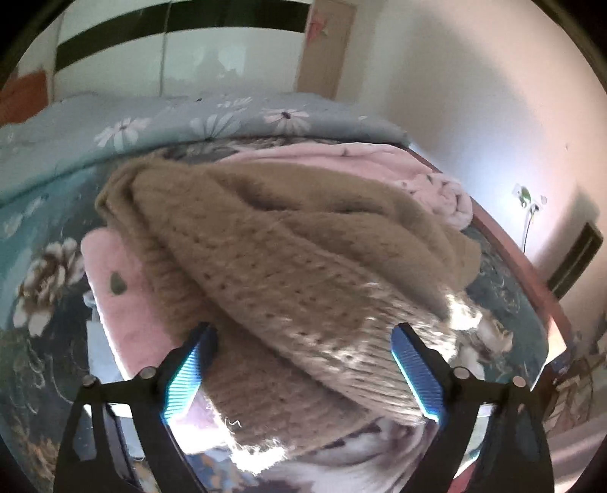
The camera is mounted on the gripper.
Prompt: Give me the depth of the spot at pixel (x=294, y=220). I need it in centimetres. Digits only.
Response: 14.0

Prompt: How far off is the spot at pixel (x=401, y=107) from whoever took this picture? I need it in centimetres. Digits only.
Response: 172.6

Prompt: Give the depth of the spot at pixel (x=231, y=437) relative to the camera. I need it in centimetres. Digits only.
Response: 7.8

